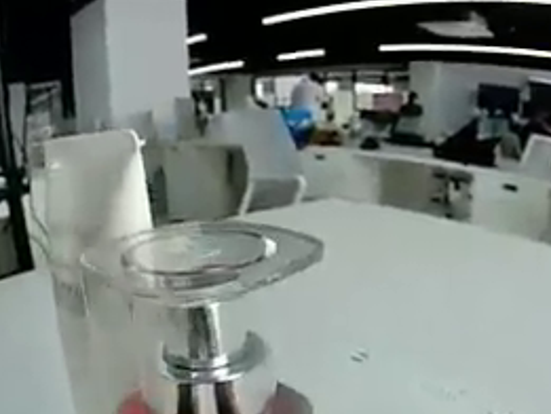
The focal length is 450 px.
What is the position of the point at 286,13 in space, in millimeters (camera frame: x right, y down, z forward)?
(183, -2377, 5099)

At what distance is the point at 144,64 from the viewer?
442.3 centimetres

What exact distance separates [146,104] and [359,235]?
414.5 centimetres

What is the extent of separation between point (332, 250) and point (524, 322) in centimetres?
30.0

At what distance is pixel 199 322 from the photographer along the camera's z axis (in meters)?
0.074

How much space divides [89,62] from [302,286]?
4674 millimetres

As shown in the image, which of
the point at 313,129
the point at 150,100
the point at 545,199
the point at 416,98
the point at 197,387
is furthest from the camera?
the point at 416,98

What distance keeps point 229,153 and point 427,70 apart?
9.137 ft

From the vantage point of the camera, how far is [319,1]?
16.033ft

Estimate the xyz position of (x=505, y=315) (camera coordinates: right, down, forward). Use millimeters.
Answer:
(256, 104, 435)

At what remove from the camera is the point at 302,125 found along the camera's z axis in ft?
9.199

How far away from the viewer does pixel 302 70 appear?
5577mm

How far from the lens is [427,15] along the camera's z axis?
4787 millimetres

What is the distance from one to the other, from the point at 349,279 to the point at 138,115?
4274 millimetres

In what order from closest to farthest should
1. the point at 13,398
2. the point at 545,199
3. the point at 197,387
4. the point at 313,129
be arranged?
the point at 197,387 < the point at 13,398 < the point at 545,199 < the point at 313,129

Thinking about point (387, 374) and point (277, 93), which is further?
point (277, 93)

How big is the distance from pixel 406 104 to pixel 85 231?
5429 millimetres

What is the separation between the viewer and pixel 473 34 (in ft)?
15.269

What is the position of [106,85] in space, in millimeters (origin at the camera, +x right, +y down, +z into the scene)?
(-1651, -1314, 4243)

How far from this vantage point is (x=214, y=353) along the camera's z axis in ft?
0.243

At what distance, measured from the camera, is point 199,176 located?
3672 mm

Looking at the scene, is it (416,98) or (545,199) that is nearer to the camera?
(545,199)

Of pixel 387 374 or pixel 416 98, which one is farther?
pixel 416 98
